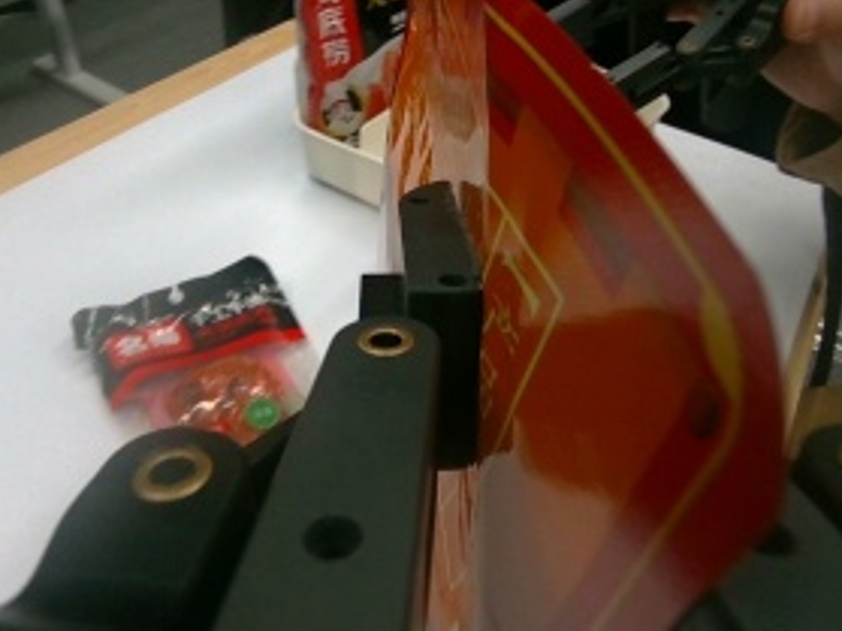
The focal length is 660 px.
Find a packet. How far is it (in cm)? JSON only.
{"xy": [203, 354], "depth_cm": 35.8}
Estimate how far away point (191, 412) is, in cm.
32.4
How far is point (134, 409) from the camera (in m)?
0.342
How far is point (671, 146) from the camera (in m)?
0.565
